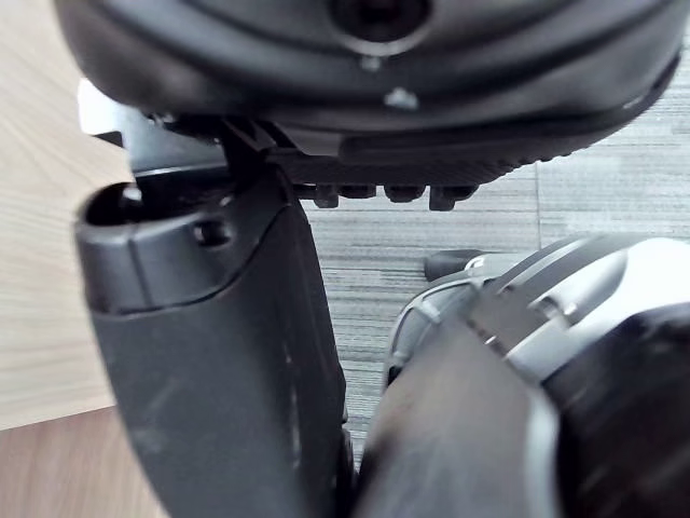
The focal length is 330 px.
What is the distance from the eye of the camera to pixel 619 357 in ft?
0.26

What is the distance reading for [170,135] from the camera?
0.168 ft

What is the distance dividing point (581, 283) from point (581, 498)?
0.06 meters

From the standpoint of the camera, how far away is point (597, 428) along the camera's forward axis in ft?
0.23

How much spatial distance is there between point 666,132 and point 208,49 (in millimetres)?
796

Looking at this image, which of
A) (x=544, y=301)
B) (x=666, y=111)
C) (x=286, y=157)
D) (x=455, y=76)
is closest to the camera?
(x=455, y=76)

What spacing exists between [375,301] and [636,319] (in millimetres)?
515

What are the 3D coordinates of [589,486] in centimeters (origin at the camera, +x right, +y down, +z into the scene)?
(4.6, 4.3, 6.3)

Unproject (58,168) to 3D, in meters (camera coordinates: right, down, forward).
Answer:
(-0.298, -0.097, 0.327)

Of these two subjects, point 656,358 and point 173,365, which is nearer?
point 173,365

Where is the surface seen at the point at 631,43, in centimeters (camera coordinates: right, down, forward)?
(3.6, -2.8, 4.0)

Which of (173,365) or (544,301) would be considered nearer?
(173,365)

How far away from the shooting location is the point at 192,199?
0.05m

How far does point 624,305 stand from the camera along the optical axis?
89mm

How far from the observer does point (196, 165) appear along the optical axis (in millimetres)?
51

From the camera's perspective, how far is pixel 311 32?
0.04 m

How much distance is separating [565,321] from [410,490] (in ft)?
0.20

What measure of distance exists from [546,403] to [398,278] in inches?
20.70

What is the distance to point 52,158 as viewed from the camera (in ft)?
1.05

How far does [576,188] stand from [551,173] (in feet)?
0.16

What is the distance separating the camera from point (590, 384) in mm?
79

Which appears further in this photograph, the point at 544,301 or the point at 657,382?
the point at 544,301

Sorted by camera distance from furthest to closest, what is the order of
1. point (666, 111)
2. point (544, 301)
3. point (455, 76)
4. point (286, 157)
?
point (666, 111)
point (544, 301)
point (286, 157)
point (455, 76)
